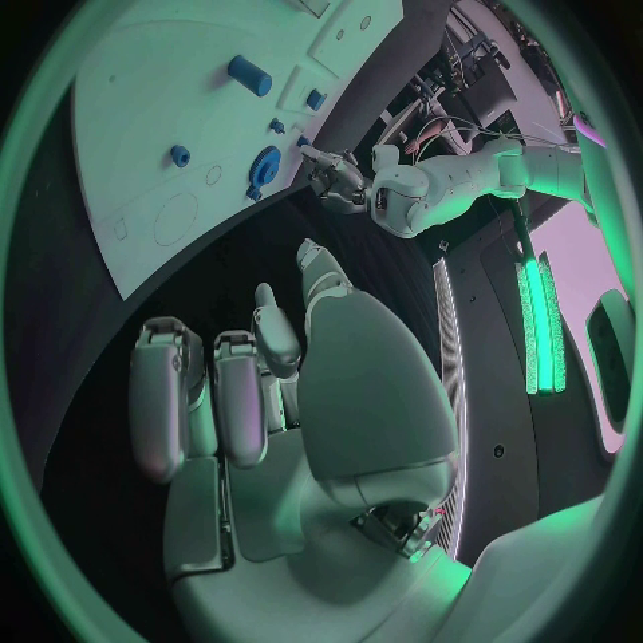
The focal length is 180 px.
> i need the depth for point <394, 303>
111.9 centimetres
> Quick one: depth of point <460, 252>?
206.1 centimetres
> Find the distance between point <185, 225> and the camera.
18.5 centimetres
> Measured from the camera, is point <240, 156> farther than point <338, 121>?
No
